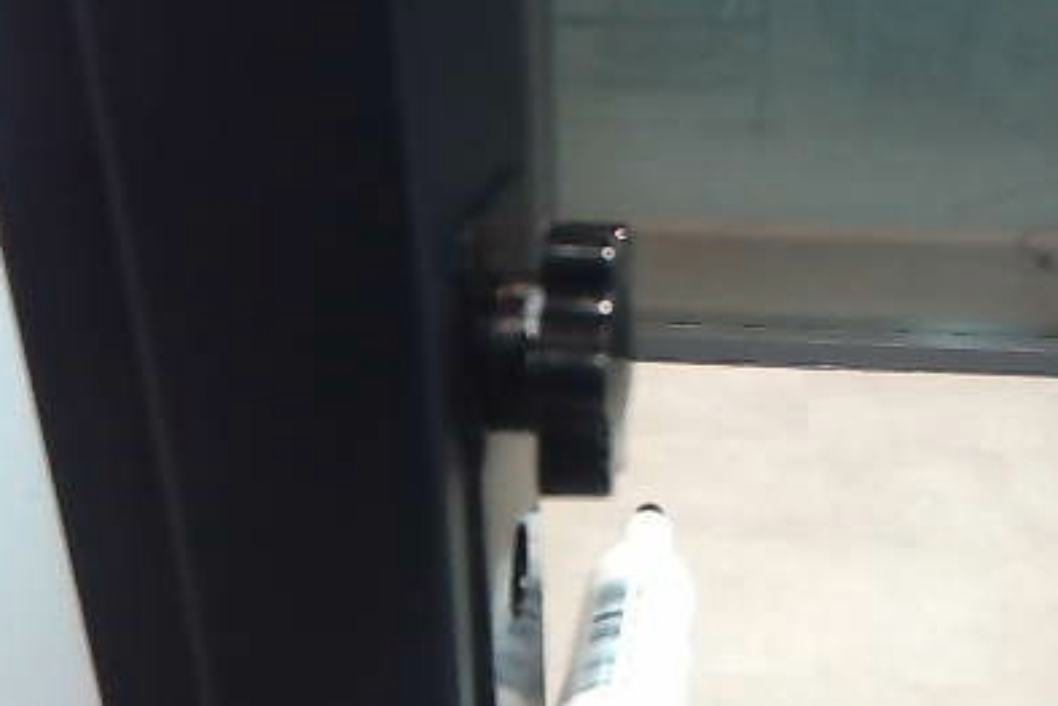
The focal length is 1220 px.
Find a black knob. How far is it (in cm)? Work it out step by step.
Pixel: (565, 323)
Edges: (559, 224), (559, 492)
Apparent span = 492 − 224 = 268 px
Real span ≈ 2.1 cm
Depth = focal length × real span / apparent span = 1220 × 2.1 / 268 = 9.6 cm
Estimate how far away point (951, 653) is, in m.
1.496
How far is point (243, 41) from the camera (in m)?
0.070
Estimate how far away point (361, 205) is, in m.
0.075
